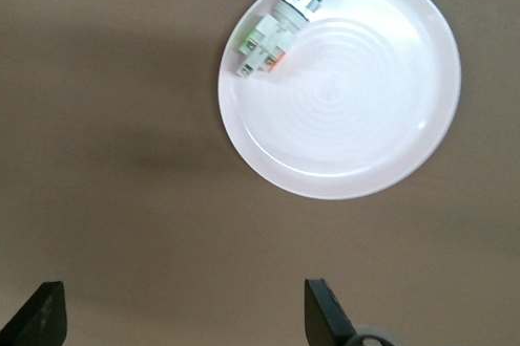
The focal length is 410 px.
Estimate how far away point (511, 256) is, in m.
0.355
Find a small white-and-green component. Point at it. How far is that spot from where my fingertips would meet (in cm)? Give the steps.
Where the fingertips would meet: pixel (184, 287), depth ~ 16.4 cm
Small white-and-green component: pixel (270, 39), depth ~ 29.8 cm
Forward = object depth - fingertip depth = 29.8 - 16.4 = 13.4 cm
Right of the fingertips ~ 5.4 cm
Down from the fingertips ~ -13.4 cm
Distance = sqrt(forward**2 + right**2 + down**2) = sqrt(13.4**2 + 5.4**2 + (-13.4)**2) = 19.7 cm
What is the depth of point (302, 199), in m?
0.365
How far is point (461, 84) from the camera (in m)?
0.324
